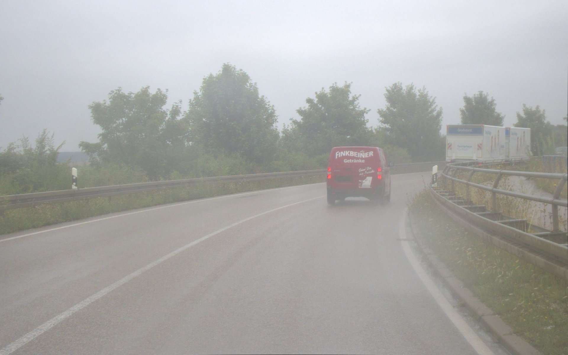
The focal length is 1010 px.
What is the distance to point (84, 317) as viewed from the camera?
9624 mm

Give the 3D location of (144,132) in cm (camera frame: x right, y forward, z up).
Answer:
(-583, 4292, 175)

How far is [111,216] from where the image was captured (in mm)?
25847

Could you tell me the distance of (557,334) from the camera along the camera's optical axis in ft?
25.4

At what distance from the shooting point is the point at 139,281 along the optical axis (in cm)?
1251

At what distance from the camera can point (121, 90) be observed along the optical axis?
44.7 m

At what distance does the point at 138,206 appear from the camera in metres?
30.0

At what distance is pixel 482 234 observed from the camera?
1362 cm

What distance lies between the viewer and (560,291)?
9.79 meters

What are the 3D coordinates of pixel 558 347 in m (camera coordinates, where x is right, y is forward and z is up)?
(2.02, 7.41, -1.26)

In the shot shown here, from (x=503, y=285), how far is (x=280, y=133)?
4692 cm

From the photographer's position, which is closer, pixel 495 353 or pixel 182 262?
pixel 495 353

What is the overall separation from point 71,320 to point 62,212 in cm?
1455

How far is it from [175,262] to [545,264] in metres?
6.55

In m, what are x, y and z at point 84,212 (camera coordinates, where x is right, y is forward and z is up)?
(-4.83, 24.84, -0.94)

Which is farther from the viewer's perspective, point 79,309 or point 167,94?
point 167,94

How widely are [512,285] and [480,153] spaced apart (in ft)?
191

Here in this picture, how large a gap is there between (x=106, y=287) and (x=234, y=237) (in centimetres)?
740

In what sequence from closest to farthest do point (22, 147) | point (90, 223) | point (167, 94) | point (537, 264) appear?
1. point (537, 264)
2. point (90, 223)
3. point (22, 147)
4. point (167, 94)

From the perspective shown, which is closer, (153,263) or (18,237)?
(153,263)

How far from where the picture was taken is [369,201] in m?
31.9

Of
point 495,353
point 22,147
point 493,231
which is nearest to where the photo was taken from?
point 495,353

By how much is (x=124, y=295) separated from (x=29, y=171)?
2442 cm
